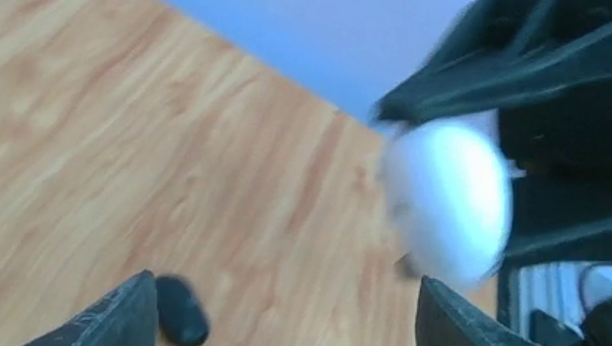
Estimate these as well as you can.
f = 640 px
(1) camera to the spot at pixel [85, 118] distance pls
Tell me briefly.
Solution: Roughly 0.617 m.
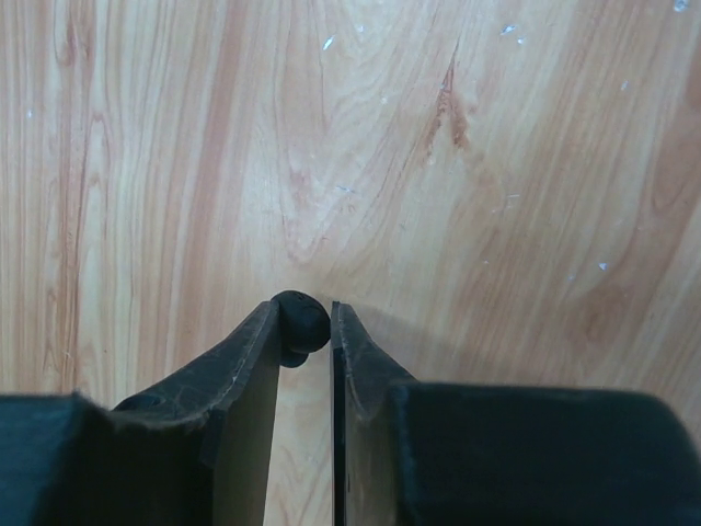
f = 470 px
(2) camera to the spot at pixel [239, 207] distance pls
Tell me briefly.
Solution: Roughly 0.169 m.
